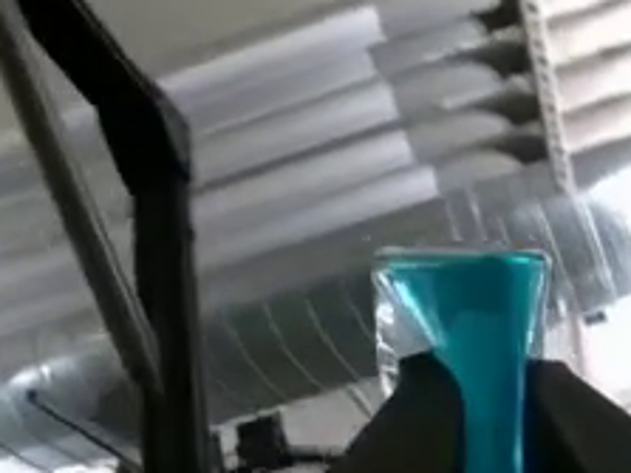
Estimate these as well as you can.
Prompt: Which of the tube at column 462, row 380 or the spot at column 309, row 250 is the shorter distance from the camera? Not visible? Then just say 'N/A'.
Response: the tube at column 462, row 380

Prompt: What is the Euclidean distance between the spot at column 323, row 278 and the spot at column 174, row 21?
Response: roughly 0.82 m

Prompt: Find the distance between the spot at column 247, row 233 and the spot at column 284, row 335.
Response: roughly 0.56 m

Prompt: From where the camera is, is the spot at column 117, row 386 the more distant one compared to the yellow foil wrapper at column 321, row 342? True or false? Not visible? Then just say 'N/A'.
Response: N/A

